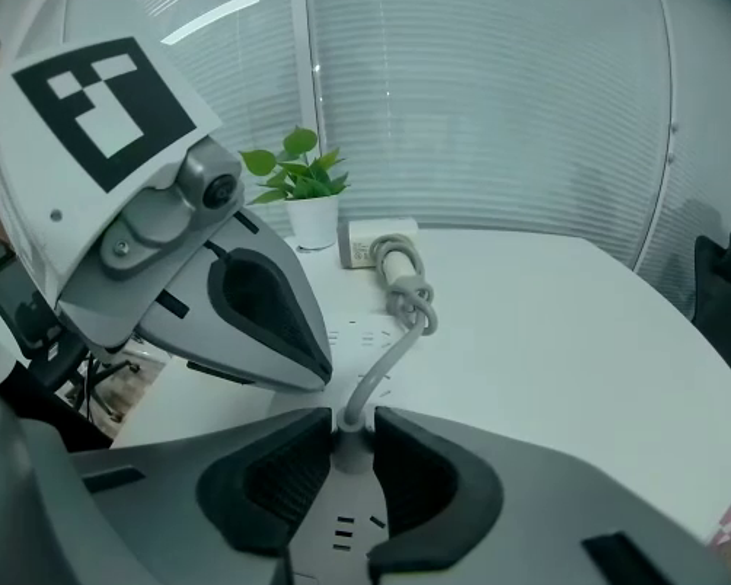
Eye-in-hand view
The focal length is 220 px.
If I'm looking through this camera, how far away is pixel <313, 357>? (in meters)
0.127 metres
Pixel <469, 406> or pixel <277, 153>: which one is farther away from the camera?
Pixel <277, 153>
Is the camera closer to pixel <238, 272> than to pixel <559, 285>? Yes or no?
Yes
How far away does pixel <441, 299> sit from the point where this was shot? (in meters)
0.276 metres
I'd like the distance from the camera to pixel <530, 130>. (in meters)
0.388 metres
